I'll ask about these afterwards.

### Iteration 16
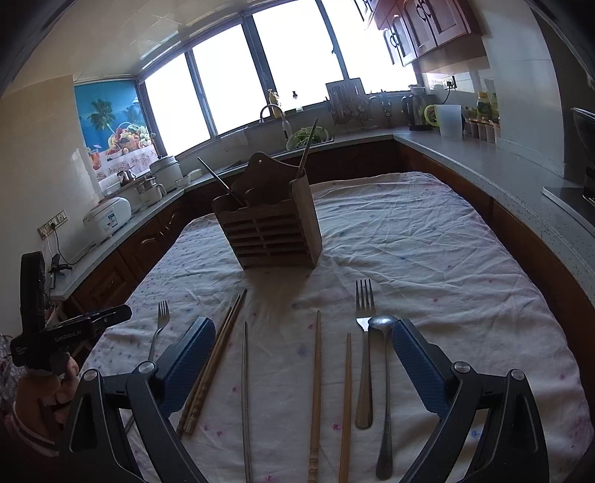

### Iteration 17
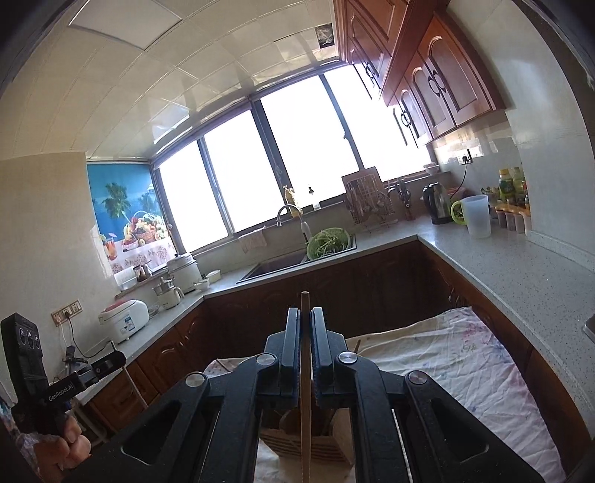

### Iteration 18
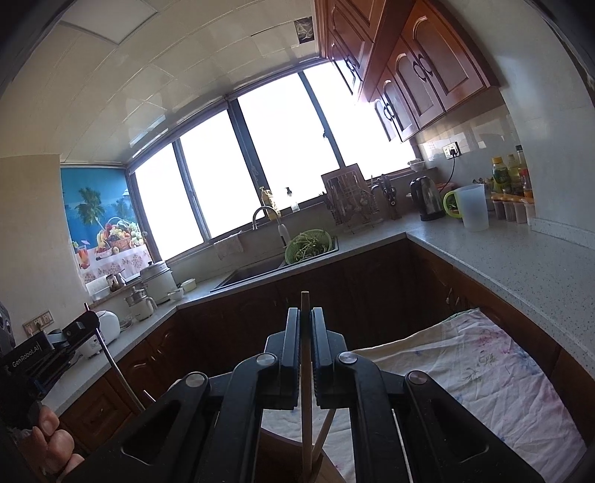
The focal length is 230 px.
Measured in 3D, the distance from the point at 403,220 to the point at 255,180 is 118.7 centimeters.
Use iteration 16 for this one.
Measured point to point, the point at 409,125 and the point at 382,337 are 132.5 centimeters apart.
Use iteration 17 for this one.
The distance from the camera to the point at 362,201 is 147.1 centimeters.
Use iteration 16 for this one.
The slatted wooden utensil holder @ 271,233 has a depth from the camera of 34.4 centimeters.
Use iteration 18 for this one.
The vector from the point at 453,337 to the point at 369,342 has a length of 92.2 centimeters.
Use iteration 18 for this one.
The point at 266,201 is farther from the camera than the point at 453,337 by 130.1 centimeters.
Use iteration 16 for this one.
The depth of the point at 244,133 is 166.9 centimeters.
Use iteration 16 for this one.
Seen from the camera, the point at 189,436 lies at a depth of 16.3 centimeters.
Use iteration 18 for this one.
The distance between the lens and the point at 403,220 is 123.6 centimeters.
